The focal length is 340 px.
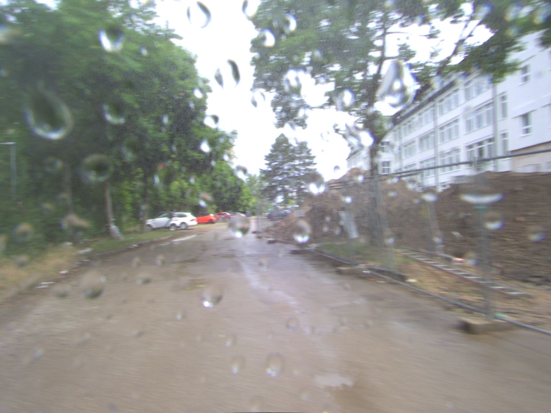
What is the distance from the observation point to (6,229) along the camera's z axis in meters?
7.69

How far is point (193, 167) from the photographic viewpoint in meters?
21.2

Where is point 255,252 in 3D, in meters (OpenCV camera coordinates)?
(-0.71, 1.50, 11.51)

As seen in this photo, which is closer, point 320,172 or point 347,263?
point 347,263

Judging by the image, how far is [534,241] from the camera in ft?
26.4

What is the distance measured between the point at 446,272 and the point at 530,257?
264 centimetres

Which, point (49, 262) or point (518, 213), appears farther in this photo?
point (518, 213)

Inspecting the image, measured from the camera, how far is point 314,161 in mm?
68990

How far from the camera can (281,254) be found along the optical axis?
35.4 ft

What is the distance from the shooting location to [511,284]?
6296 millimetres

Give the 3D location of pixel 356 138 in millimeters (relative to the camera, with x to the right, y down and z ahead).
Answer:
(3175, -2548, 13352)

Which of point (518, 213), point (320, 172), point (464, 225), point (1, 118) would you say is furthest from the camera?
point (320, 172)

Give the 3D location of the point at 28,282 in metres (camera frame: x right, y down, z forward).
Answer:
(-4.81, 1.42, 6.43)

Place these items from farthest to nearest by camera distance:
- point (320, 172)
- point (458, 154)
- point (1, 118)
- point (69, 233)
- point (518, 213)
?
point (320, 172) > point (458, 154) > point (69, 233) > point (518, 213) > point (1, 118)

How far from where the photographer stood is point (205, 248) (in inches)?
512

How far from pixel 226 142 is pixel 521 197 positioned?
15351 mm

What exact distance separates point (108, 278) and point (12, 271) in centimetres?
177

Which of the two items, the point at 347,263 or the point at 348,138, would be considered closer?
the point at 347,263

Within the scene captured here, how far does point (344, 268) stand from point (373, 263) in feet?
2.44

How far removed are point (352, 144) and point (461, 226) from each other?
5090 mm

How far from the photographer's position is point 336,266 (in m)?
8.31

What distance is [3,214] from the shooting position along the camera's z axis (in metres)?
7.75

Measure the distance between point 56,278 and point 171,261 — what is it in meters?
3.07
